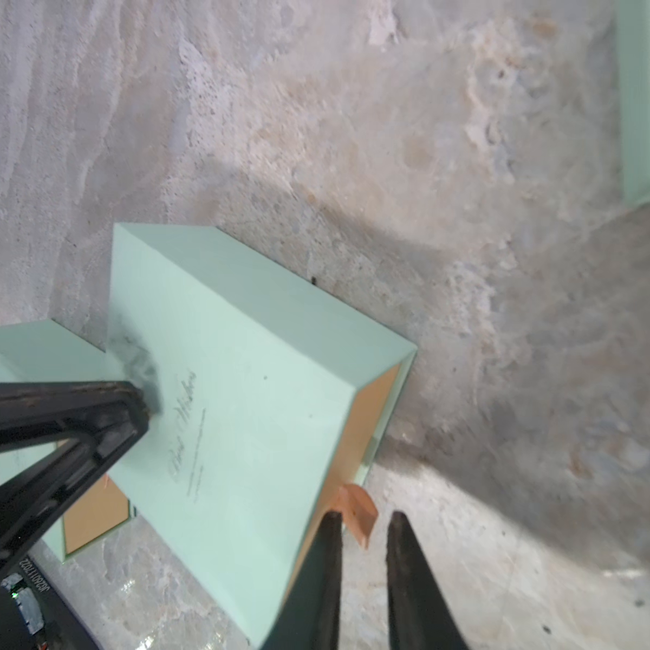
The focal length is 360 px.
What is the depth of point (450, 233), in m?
0.098
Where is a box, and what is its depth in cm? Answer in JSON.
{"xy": [270, 375], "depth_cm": 9.0}
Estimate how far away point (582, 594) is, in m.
0.095
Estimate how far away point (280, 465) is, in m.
0.093
